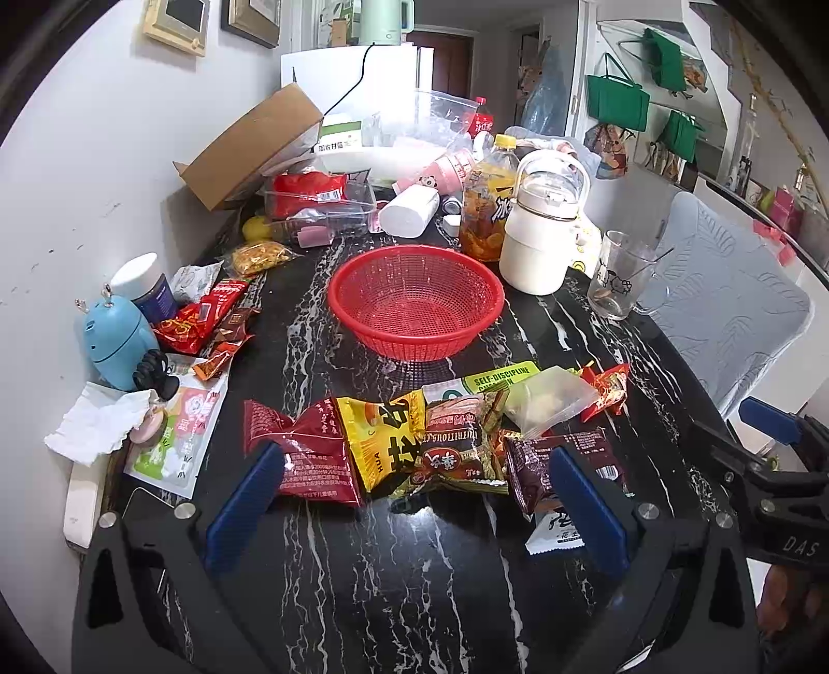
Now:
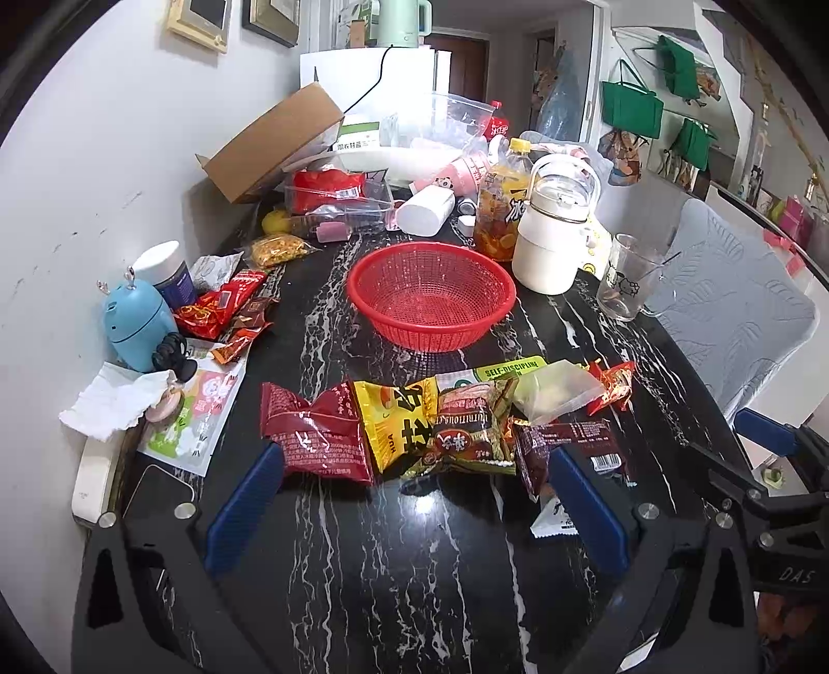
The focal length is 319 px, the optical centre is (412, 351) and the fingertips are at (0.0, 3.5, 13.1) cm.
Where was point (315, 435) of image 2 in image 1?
[298, 457]
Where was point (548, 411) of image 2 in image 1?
[541, 421]
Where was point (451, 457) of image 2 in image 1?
[440, 476]
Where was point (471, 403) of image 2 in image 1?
[460, 419]
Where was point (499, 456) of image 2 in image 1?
[490, 475]
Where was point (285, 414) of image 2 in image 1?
[267, 435]
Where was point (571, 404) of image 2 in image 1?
[564, 413]
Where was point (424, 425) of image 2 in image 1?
[411, 442]
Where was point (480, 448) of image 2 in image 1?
[470, 467]
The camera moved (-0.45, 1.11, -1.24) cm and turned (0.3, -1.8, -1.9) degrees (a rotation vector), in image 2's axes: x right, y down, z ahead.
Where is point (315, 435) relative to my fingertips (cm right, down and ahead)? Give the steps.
Same point in image 1: (298, 457)
Lens distortion: too large to triangulate
Depth by eye ≈ 21.7 cm
Right of the camera ≈ -7.0 cm
Down from the camera ≈ 6.1 cm
From the fingertips = (right, down, depth) - fingertips = (-7.0, 6.1, 21.7) - (0.0, 3.5, 13.1) = (-7.0, 2.6, 8.6) cm
Between the fingers? no
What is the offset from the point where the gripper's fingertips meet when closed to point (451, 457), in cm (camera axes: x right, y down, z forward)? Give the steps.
Same point in image 1: (440, 476)
Lens distortion: too large to triangulate
Depth by eye ≈ 20.8 cm
Right of the camera ≈ 2.6 cm
Down from the camera ≈ 7.2 cm
From the fingertips = (right, down, depth) - fingertips = (2.6, 7.2, 20.8) - (0.0, 3.5, 13.1) = (2.6, 3.7, 7.7) cm
Between the fingers? no
